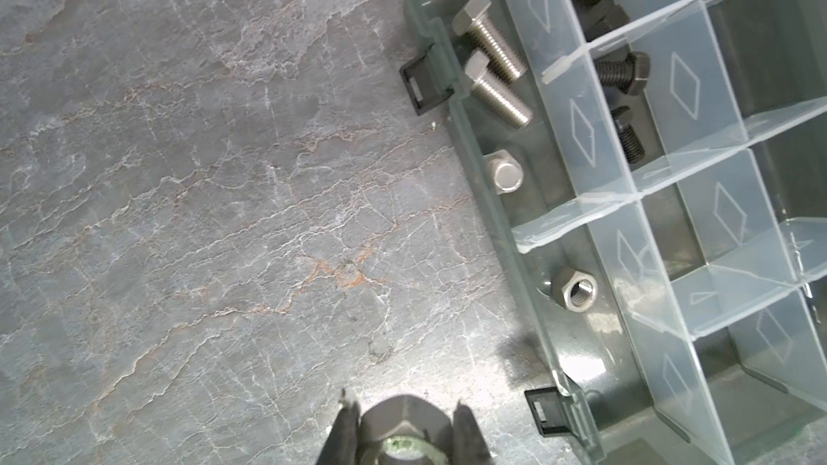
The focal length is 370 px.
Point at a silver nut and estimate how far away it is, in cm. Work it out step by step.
Pixel: (575, 289)
Edges: (553, 283), (595, 297)
Size in the image = √((595 - 553)² + (297 - 283)²) = 44 px
Physical size ≈ 2.5 cm
Distance from the camera = focal length × physical size / size in the image = 370 × 2.5 / 44 = 21.0 cm
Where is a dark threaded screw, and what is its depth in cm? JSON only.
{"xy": [626, 76], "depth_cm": 20.6}
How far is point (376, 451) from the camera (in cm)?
8.4
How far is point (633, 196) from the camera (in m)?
0.171
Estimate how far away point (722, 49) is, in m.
0.221
